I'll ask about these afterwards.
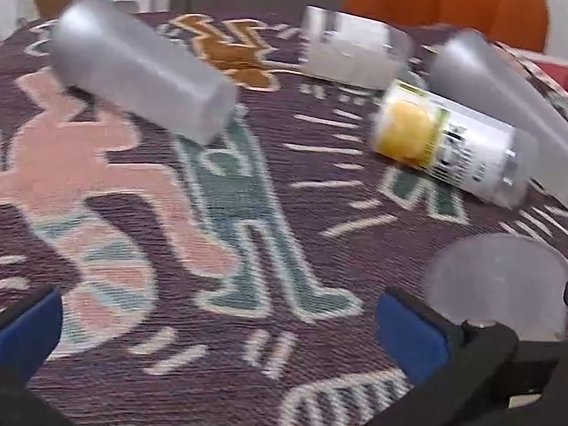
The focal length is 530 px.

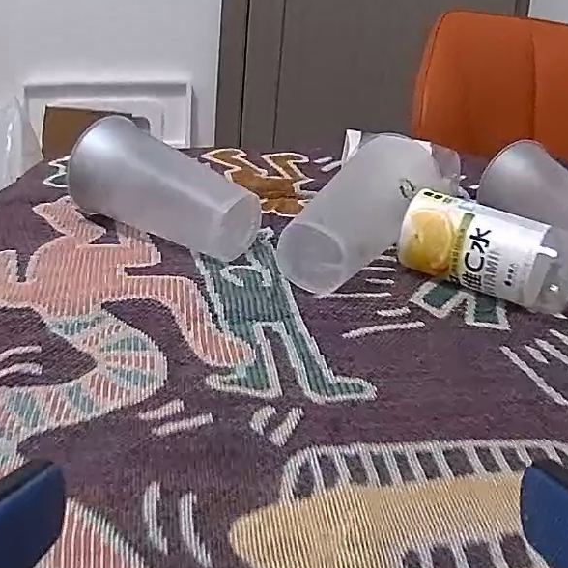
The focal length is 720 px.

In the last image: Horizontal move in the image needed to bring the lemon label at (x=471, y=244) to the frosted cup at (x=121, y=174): left.
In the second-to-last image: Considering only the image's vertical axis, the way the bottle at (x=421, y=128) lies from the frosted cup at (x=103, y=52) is down.
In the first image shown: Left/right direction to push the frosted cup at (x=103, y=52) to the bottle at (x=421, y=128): right.
